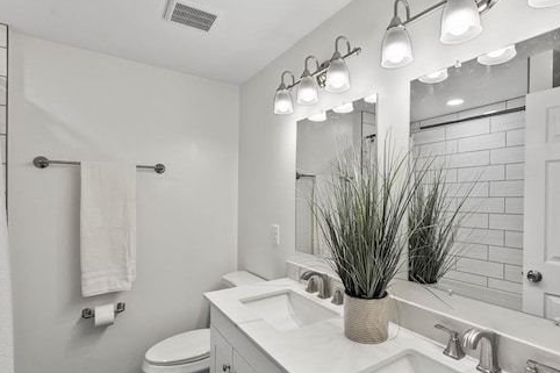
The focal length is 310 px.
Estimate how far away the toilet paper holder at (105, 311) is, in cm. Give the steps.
Edge pixels: (80, 317), (125, 309)
Real span ≈ 27.4 cm
Span in the image = √((125 − 80)² + (317 − 309)²) = 46 px
Distance = focal length × real span / span in the image = 310 × 27.4 / 46 = 184.7 cm
